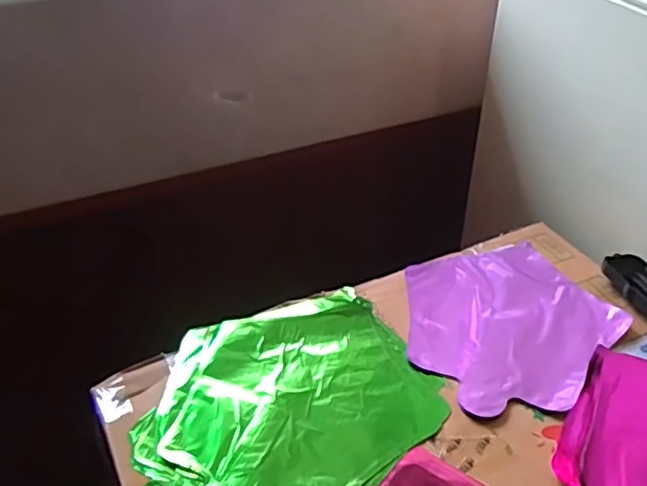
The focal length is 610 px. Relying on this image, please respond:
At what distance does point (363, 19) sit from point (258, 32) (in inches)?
6.77

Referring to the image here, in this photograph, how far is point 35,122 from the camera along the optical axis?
99.9cm

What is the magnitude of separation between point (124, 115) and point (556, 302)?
0.831m

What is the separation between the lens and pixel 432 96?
1.117 metres

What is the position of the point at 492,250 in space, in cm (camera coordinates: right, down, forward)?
(21.5, 1.0, 76.2)

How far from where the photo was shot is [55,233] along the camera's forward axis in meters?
1.055

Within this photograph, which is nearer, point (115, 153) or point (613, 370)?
point (613, 370)

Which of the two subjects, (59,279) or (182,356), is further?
(59,279)

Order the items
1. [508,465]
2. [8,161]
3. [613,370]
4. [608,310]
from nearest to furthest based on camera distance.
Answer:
[508,465]
[613,370]
[608,310]
[8,161]

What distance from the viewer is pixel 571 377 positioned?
58.2cm

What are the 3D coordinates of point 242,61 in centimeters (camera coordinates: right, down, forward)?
(-14.7, -33.1, 114.7)

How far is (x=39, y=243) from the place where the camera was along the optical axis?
3.448 ft

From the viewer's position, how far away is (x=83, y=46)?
3.255ft

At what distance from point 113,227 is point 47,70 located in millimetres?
281

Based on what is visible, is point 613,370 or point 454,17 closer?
point 613,370

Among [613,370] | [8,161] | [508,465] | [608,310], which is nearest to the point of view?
[508,465]

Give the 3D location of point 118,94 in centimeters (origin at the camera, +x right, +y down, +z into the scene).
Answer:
(-35.8, -25.8, 110.4)

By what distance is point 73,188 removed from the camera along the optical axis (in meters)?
1.125

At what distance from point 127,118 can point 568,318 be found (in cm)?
85.6

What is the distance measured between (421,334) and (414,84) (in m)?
0.602

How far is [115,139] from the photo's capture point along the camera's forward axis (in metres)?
1.152

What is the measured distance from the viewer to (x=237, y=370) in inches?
23.85
